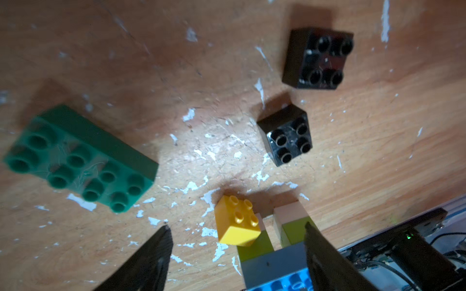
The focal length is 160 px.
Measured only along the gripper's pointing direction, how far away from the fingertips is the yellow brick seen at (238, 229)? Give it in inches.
1.0

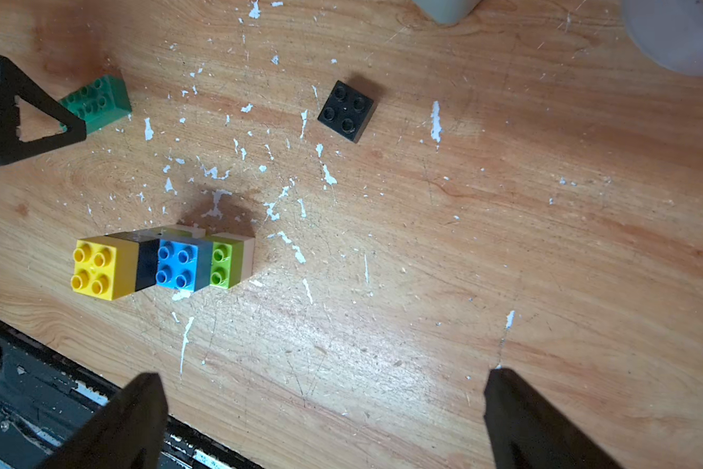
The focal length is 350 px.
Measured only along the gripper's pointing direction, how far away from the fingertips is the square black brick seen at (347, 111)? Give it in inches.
7.6

